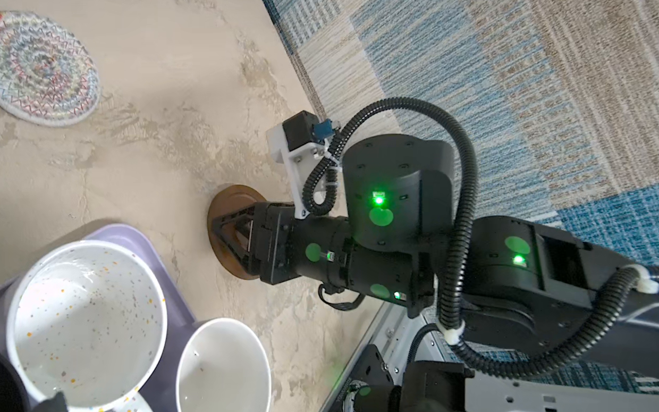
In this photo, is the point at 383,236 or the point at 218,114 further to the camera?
the point at 218,114

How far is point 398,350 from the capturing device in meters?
0.630

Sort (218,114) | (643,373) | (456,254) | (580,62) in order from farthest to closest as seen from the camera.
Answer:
(580,62) → (218,114) → (643,373) → (456,254)

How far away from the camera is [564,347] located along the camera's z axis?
25.7 centimetres

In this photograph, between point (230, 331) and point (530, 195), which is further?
point (530, 195)

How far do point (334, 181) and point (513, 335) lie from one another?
16.7 cm

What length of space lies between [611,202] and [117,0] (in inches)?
26.72

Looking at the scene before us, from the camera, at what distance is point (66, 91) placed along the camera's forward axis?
0.283 meters

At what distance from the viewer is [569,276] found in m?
0.284

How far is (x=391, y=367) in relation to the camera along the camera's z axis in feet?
1.959

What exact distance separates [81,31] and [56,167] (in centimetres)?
15.0

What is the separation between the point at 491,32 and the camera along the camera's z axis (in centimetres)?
57.8

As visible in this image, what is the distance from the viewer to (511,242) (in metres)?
0.286

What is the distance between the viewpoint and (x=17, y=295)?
0.485 feet

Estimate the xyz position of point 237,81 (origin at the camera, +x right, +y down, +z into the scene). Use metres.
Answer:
(-0.135, -0.168, 0.504)

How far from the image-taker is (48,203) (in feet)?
0.818

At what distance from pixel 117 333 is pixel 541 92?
60.0 centimetres

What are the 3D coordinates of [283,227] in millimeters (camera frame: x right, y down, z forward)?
(-43, 18, 316)

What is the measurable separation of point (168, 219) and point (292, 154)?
141 millimetres

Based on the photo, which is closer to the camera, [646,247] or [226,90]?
[226,90]

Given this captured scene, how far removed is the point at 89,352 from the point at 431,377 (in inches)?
13.45

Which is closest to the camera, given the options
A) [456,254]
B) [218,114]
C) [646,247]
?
[456,254]

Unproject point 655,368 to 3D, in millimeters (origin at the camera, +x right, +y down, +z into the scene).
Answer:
(198, 97, 283)
